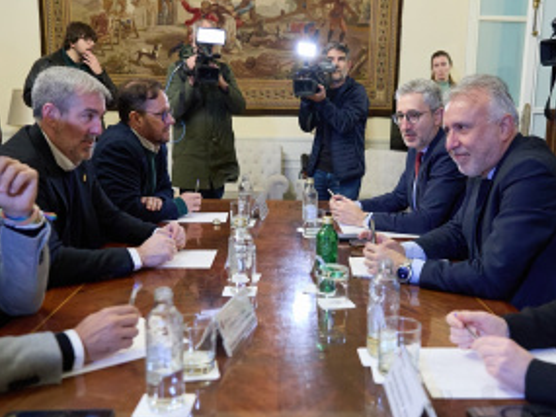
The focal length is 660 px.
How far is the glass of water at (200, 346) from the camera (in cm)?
129.5
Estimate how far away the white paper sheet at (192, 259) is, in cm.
224.4
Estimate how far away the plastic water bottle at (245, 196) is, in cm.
299.8
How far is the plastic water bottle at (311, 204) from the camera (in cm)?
281.6
